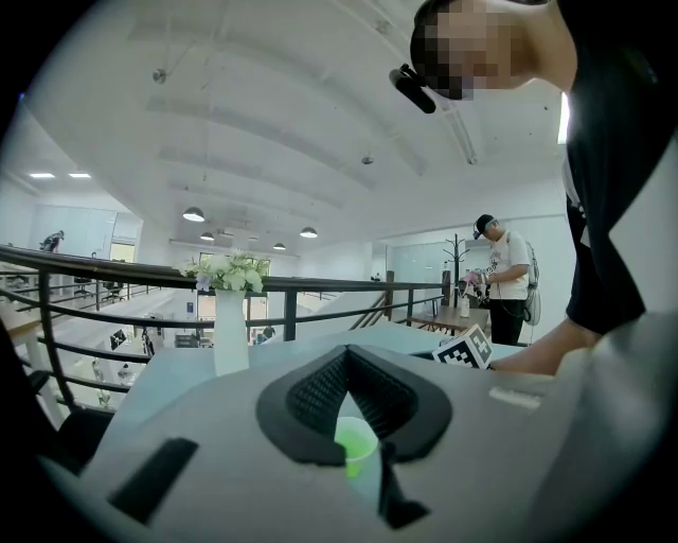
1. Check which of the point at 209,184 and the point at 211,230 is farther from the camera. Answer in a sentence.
I think the point at 211,230.
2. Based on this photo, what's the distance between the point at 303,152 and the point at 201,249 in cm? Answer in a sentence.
The distance is about 522 cm.
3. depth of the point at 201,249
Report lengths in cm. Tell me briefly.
Around 482 cm.
